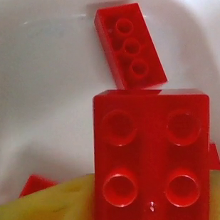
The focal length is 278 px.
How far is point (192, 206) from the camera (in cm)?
7.4
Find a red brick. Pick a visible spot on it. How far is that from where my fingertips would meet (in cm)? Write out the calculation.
Where the fingertips would meet: at (153, 186), depth ≈ 9.4 cm
Red brick: at (151, 169), depth ≈ 7.4 cm
Ahead = object depth - fingertip depth = 7.4 - 9.4 = -2.0 cm
Right of the fingertips ≈ -0.1 cm
Down from the fingertips ≈ -1.2 cm
Total distance = √(ahead² + right² + down²) = √((-2.0)² + (-0.1)² + (-1.2)²) = 2.3 cm
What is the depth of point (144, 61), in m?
0.195
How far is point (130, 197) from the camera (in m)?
0.073
